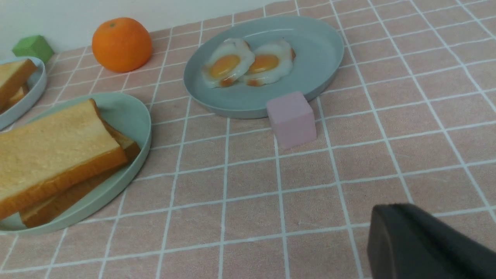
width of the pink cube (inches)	1.5
